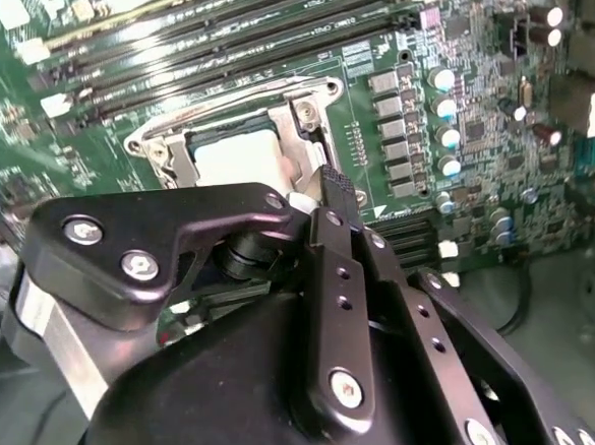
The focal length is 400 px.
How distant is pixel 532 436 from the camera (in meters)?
0.081

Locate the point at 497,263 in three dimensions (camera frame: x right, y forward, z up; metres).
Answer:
(0.111, 0.223, -0.023)

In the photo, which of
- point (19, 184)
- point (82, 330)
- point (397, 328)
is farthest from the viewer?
point (19, 184)

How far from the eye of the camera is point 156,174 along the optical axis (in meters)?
0.188

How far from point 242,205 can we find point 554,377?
0.153 m

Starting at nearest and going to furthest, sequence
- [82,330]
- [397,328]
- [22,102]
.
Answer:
1. [82,330]
2. [397,328]
3. [22,102]

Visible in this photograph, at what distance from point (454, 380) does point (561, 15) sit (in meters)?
0.143

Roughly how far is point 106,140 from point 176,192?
0.368 ft

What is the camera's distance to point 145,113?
17.6cm

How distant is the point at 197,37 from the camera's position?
158 mm

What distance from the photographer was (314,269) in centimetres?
9.2

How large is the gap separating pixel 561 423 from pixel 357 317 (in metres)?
0.048

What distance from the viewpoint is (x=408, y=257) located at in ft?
0.706

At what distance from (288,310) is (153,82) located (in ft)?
0.422

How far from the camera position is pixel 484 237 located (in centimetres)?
21.2

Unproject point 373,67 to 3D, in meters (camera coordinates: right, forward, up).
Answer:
(0.032, 0.166, 0.064)

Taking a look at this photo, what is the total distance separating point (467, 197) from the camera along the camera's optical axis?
0.197 metres

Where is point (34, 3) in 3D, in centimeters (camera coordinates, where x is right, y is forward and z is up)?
(-10.3, 15.4, 8.6)

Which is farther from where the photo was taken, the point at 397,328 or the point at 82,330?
the point at 397,328

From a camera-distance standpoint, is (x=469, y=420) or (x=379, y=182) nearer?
(x=469, y=420)

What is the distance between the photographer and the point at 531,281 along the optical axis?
0.684ft

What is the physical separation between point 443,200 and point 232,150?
103 millimetres

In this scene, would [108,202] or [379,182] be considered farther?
[379,182]
